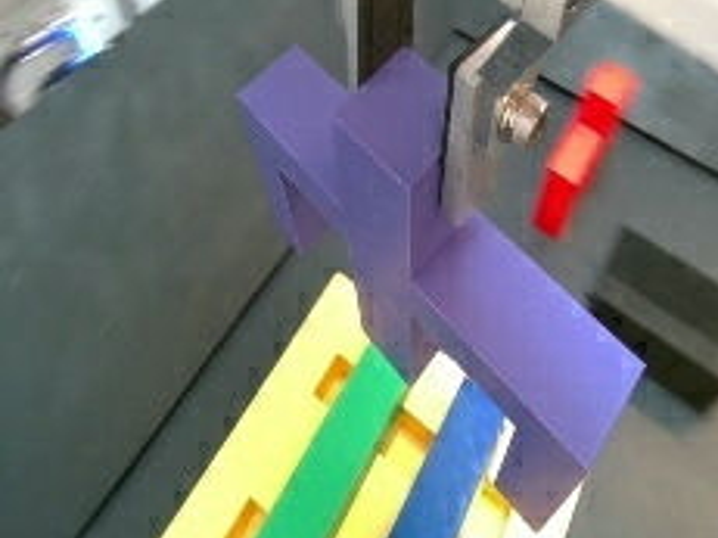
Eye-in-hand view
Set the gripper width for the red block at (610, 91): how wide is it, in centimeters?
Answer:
4.4 centimeters
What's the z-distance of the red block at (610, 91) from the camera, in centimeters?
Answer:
46.6 centimeters
